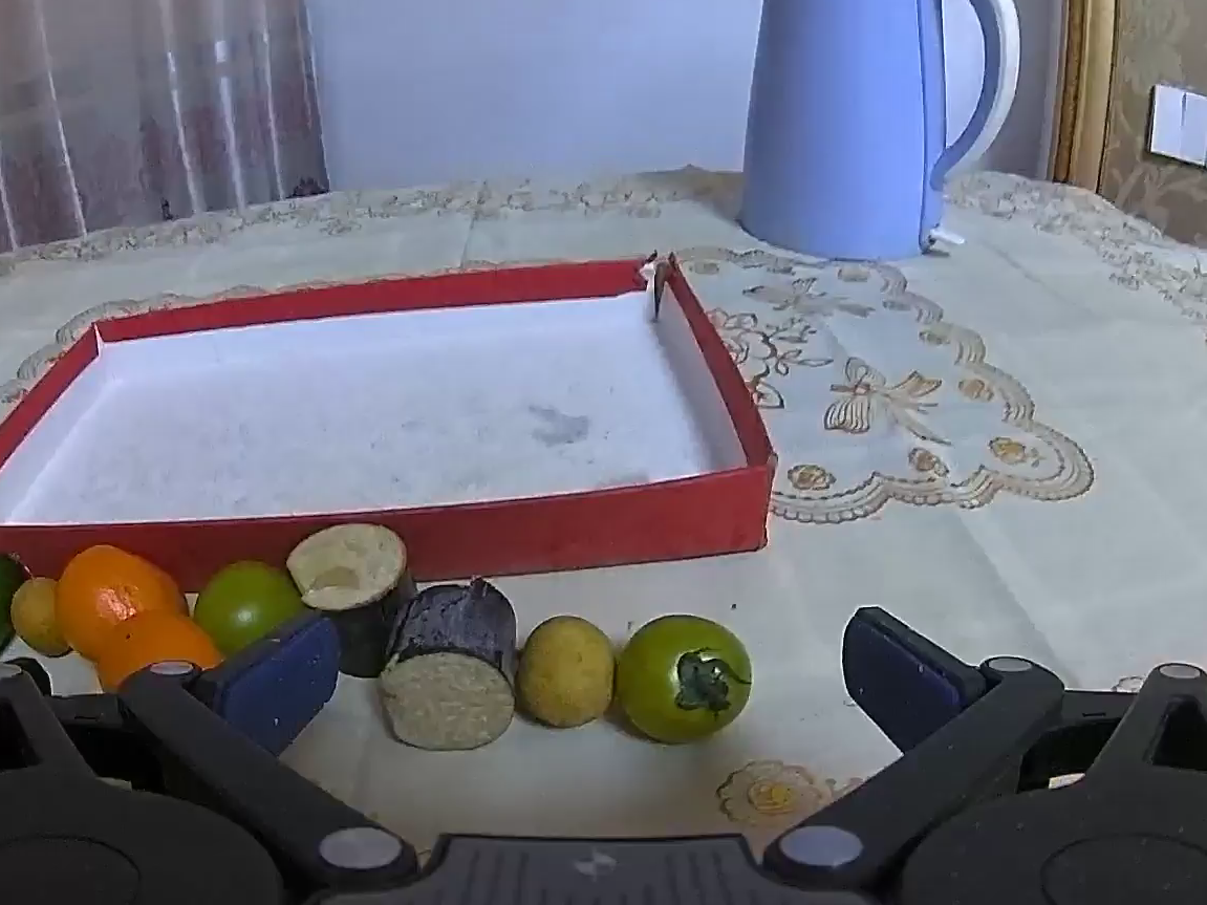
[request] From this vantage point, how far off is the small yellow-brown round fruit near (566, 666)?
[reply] about 7.4 inches
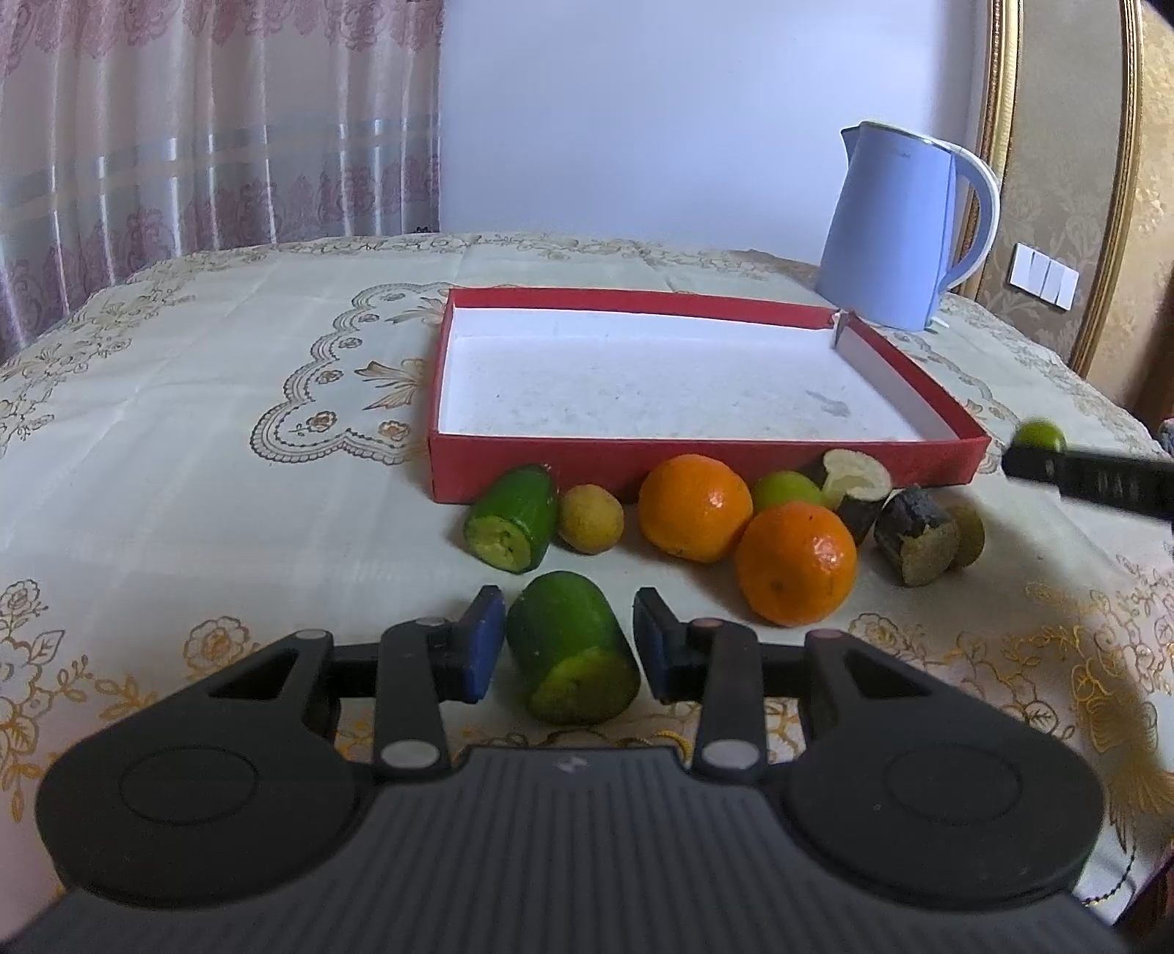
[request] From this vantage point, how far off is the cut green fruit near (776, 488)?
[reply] about 8.1 inches
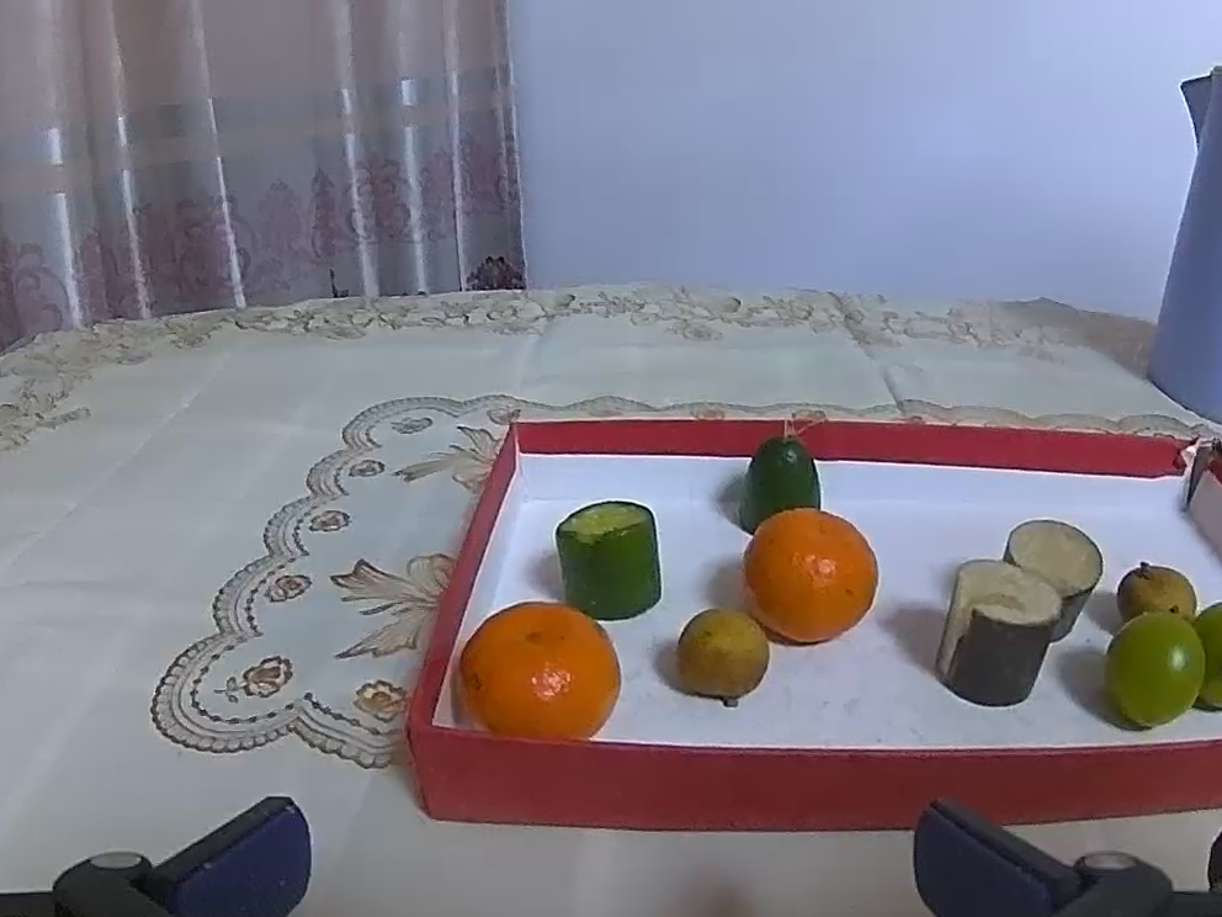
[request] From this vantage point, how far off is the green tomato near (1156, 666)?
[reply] about 9.5 inches
